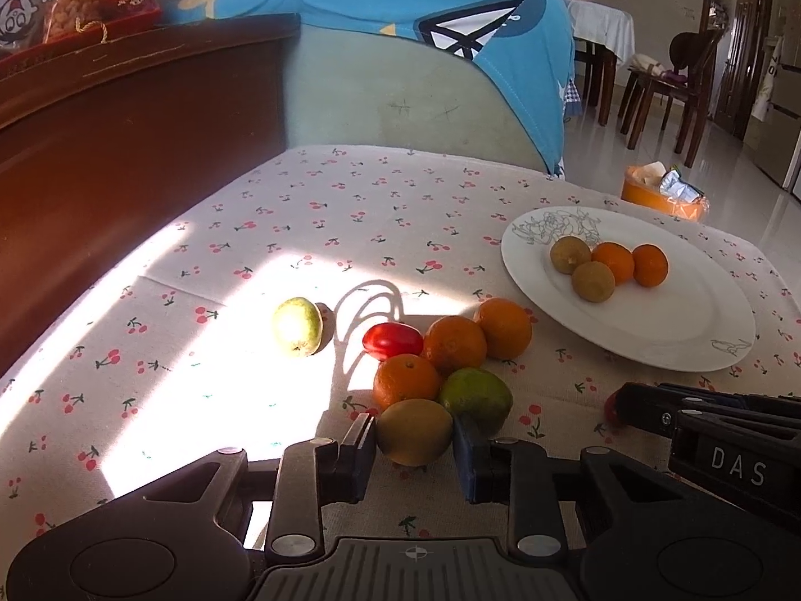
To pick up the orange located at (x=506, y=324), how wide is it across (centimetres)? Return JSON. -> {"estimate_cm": 2.5}
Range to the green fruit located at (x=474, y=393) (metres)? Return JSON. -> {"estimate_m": 0.177}
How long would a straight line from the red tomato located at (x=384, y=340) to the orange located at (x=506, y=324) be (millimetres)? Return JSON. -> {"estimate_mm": 63}
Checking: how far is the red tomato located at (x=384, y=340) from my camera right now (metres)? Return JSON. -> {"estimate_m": 0.211}
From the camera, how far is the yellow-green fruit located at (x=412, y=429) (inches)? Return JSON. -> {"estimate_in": 5.5}
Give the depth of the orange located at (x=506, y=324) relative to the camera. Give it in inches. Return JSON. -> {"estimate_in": 8.4}
